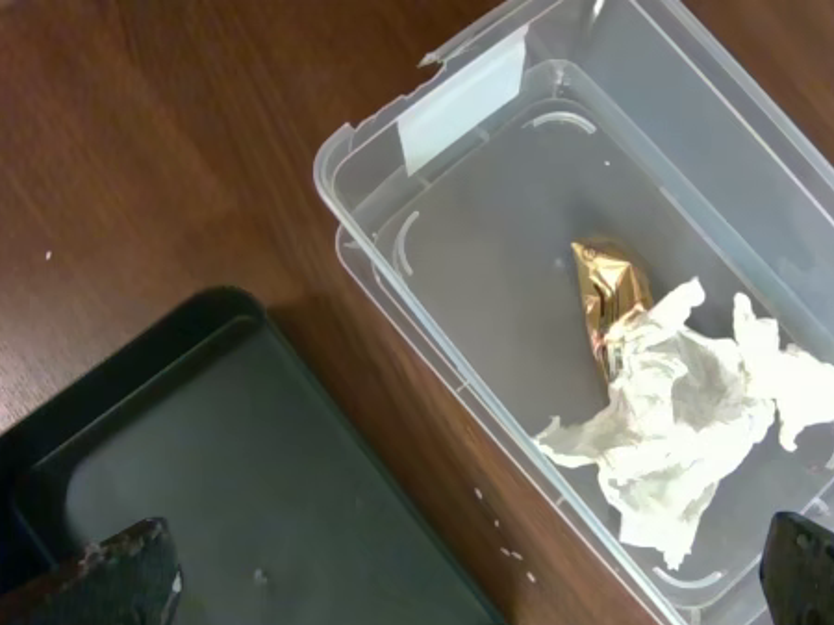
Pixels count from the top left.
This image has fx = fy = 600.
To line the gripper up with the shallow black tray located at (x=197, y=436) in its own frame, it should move 15.6 cm to the left and 12.7 cm down.
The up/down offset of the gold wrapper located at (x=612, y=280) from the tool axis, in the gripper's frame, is 4.7 cm down.
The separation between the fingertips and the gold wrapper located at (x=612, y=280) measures 25.5 cm.
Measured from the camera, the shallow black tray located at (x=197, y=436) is 33.6 cm away.
